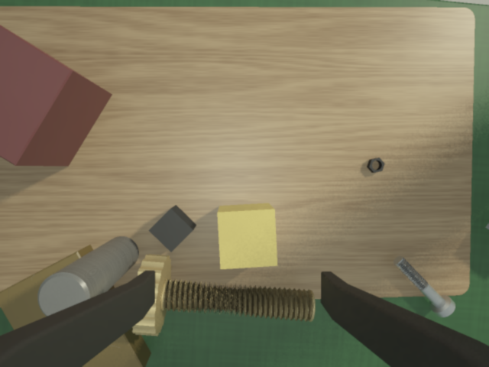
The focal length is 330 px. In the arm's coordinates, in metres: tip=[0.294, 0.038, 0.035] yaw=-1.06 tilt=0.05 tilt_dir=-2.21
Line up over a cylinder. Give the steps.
Cylinder: pixel (88, 275)
Going straight down, the gripper lands at: (237, 255)
Offset right in the picture ≈ -0.071 m
Offset up in the picture ≈ 0.002 m
Picture right, in the arm's axes = (cos(yaw), sin(yaw)) = (cos(-1.06), sin(-1.06)) = (0.489, -0.872)
Picture up, in the arm's axes = (-sin(yaw), cos(yaw)) = (0.872, 0.489)
Move = offset right × picture right + offset up × picture up = -0.071 × (0.489, -0.872) + 0.002 × (0.872, 0.489) = (-0.033, 0.063) m
Goal = tip + move = (0.294, 0.038) + (-0.033, 0.063) = (0.261, 0.101) m
Distance to move = √((-0.033)² + 0.063²) = 0.071 m
Lined up before the move (within 0.02 m)? 0.071 ≥ 0.02, so no
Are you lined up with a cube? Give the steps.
Cube: pixel (247, 235)
Going straight down, the gripper lands at: (237, 255)
Offset right in the picture ≈ 0.006 m
Offset up in the picture ≈ 0.013 m
Picture right, in the arm's axes = (cos(yaw), sin(yaw)) = (cos(-1.06), sin(-1.06)) = (0.489, -0.872)
Picture up, in the arm's axes = (-sin(yaw), cos(yaw)) = (0.872, 0.489)
Move = offset right × picture right + offset up × picture up = 0.006 × (0.489, -0.872) + 0.013 × (0.872, 0.489) = (0.014, 0.001) m
Goal = tip + move = (0.294, 0.038) + (0.014, 0.001) = (0.308, 0.039) m
Distance to move = √(0.014² + 0.001²) = 0.014 m
Lined up (within 0.02 m)? 0.014 < 0.02, so yes
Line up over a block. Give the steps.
Block: pixel (43, 105)
Going straight down, the gripper lands at: (237, 255)
Offset right in the picture ≈ -0.100 m
Offset up in the picture ≈ 0.084 m
Picture right, in the arm's axes = (cos(yaw), sin(yaw)) = (cos(-1.06), sin(-1.06)) = (0.489, -0.872)
Picture up, in the arm's axes = (-sin(yaw), cos(yaw)) = (0.872, 0.489)
Move = offset right × picture right + offset up × picture up = -0.100 × (0.489, -0.872) + 0.084 × (0.872, 0.489) = (0.024, 0.128) m
Goal = tip + move = (0.294, 0.038) + (0.024, 0.128) = (0.318, 0.166) m
Distance to move = √(0.024² + 0.128²) = 0.130 m
Lined up before the move (within 0.02 m)? 0.130 ≥ 0.02, so no
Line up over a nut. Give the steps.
Nut: pixel (380, 167)
Going straight down, the gripper lands at: (237, 255)
Offset right in the picture ≈ 0.099 m
Offset up in the picture ≈ 0.054 m
Picture right, in the arm's axes = (cos(yaw), sin(yaw)) = (cos(-1.06), sin(-1.06)) = (0.489, -0.872)
Picture up, in the arm's axes = (-sin(yaw), cos(yaw)) = (0.872, 0.489)
Move = offset right × picture right + offset up × picture up = 0.099 × (0.489, -0.872) + 0.054 × (0.872, 0.489) = (0.095, -0.060) m
Goal = tip + move = (0.294, 0.038) + (0.095, -0.060) = (0.389, -0.022) m
Distance to move = √(0.095² + (-0.060)²) = 0.112 m
Lined up before the move (within 0.02 m)? 0.112 ≥ 0.02, so no
